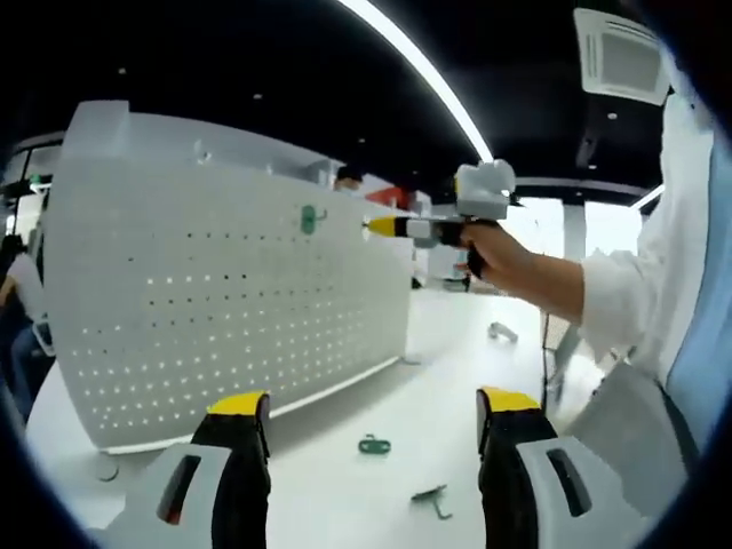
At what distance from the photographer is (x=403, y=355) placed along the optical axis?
632mm

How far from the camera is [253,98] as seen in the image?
1918 millimetres

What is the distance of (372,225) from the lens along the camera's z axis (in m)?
0.32

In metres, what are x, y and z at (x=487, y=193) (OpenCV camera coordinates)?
(0.133, -0.096, 0.238)

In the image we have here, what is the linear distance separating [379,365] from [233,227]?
1.420ft

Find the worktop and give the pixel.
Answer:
[343, 492]

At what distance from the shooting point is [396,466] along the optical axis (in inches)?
9.72

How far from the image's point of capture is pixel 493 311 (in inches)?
48.31

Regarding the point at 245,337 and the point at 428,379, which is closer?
the point at 245,337

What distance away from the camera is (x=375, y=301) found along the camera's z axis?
1.687 ft

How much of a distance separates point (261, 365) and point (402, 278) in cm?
38.0

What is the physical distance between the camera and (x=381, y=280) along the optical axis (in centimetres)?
52.1

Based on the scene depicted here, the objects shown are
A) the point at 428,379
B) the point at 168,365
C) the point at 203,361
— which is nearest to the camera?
the point at 168,365

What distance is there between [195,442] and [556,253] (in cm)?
548.3

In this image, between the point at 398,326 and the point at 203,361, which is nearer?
the point at 203,361

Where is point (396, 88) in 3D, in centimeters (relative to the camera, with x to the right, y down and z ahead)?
(29.8, -212.5, 207.9)

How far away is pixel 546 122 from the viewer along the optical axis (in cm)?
203.4

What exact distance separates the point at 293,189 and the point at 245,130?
9.823 feet
